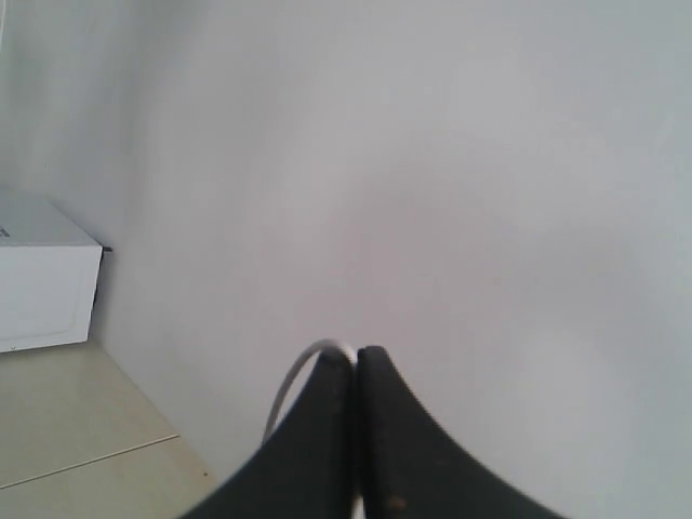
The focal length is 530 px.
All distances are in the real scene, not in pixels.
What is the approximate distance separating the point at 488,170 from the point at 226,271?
0.549 meters

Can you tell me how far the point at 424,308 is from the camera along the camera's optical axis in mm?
670

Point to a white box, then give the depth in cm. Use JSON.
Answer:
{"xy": [38, 270], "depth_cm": 120.3}

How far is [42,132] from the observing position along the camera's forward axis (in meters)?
1.635

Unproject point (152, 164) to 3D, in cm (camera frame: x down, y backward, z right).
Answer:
(-16.0, -116.8, -41.7)

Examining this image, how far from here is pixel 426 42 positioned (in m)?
0.666

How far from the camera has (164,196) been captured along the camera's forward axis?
3.716 feet

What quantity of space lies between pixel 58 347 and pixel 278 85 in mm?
898

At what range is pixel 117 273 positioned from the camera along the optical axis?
1294 millimetres

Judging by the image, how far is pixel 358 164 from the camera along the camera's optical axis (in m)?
0.746

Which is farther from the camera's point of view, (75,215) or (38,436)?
(75,215)

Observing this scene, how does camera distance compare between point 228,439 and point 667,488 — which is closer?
point 667,488

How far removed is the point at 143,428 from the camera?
1.093m

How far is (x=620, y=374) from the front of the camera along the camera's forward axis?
0.514 m

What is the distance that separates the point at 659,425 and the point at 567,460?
101 mm

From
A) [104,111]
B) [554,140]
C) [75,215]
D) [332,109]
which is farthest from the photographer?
[75,215]

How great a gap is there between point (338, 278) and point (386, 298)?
93 millimetres

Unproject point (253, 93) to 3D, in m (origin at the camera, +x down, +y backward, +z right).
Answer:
(-0.247, -0.913, -0.155)

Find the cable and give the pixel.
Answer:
(288,380)
